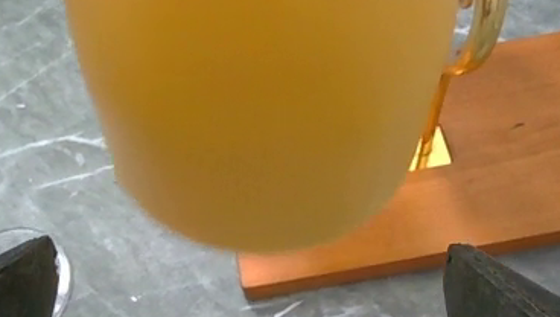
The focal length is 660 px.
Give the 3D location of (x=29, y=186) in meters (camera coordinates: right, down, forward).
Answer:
(-0.145, 0.016, 0.381)

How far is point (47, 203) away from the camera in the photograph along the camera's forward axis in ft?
1.227

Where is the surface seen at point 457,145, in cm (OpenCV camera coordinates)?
(9.4, -0.7, 35.4)

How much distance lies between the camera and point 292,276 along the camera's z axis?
0.323 metres

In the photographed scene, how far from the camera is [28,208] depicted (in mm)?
373

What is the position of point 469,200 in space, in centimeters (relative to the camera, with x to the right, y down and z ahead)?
(9.6, 2.1, 33.7)

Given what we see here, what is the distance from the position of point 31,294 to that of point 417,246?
0.745 feet

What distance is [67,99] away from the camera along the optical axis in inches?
16.16

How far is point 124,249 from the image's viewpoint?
356 mm

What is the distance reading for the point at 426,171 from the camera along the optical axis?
347 millimetres

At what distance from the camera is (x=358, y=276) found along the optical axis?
1.084 ft

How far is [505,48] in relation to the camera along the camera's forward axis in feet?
1.260

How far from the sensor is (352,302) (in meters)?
0.333

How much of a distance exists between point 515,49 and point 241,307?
0.701ft

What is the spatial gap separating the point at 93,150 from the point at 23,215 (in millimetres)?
55
